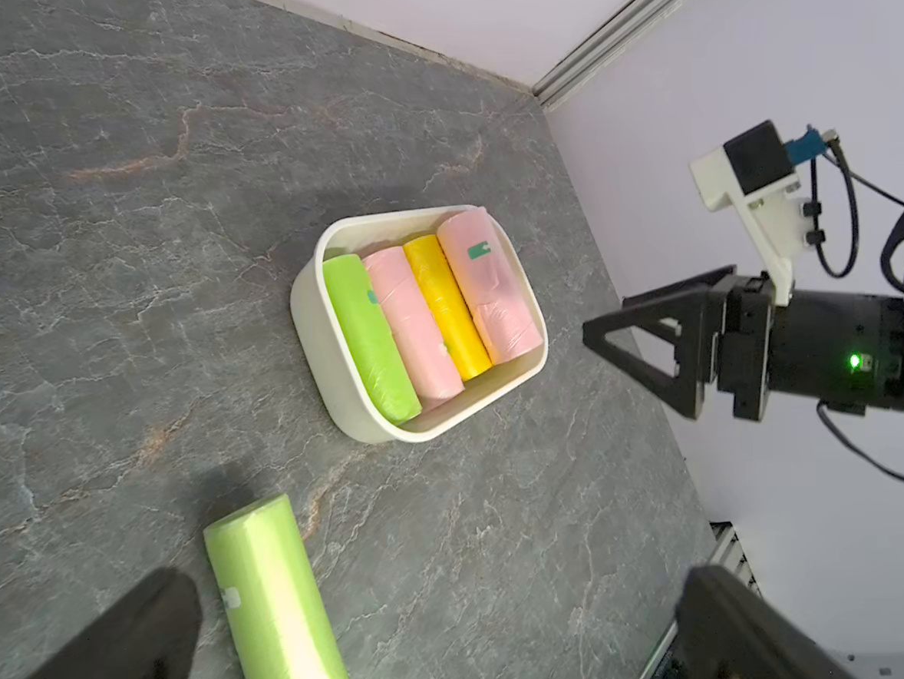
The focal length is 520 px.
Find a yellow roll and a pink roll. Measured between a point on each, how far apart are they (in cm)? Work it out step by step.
Yellow roll: pixel (425, 255), depth ~ 44.1 cm
Pink roll: pixel (430, 367), depth ~ 41.0 cm
Difference across the image ~ 8.6 cm
Depth difference = 44.1 - 41.0 = 3.1 cm
Total distance = sqrt(difference across the image**2 + depth difference**2) = sqrt(8.6**2 + 3.1**2) = 9.1 cm
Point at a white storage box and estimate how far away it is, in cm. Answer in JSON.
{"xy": [369, 233], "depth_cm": 40.2}
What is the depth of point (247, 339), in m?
0.372
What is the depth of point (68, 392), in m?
0.289
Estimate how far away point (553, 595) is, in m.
0.486
